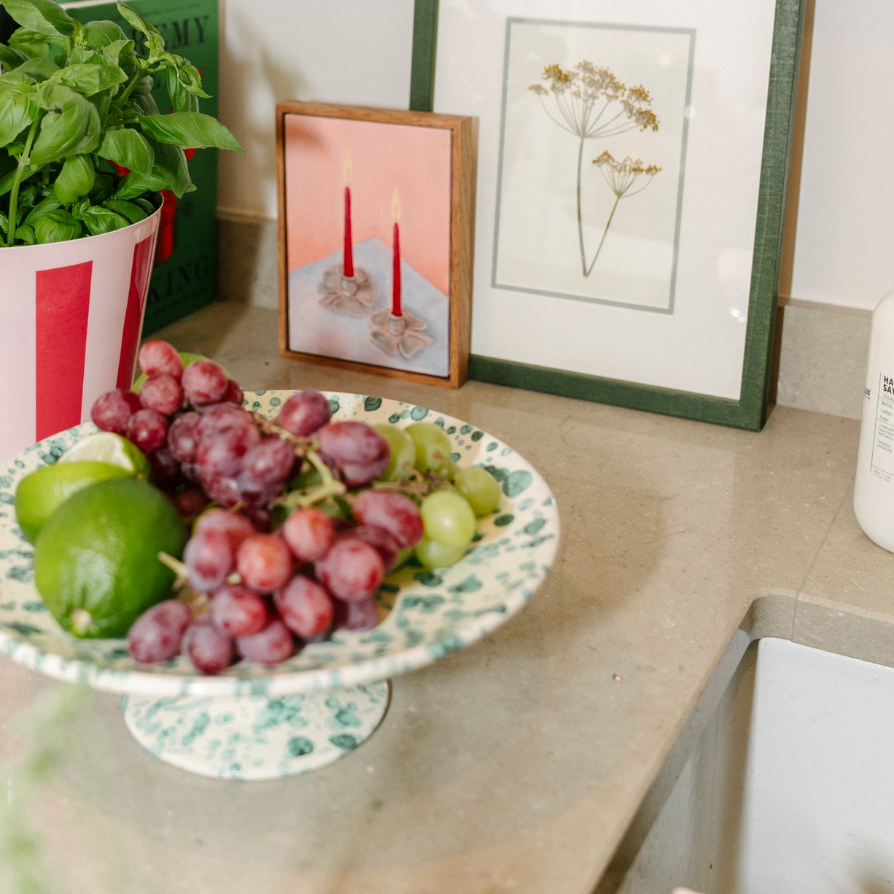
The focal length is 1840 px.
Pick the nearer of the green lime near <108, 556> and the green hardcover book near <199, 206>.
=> The green lime
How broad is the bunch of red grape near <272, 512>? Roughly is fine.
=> 14 centimeters
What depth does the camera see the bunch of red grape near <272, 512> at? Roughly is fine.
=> 85 centimeters
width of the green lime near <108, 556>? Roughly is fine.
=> 6 centimeters
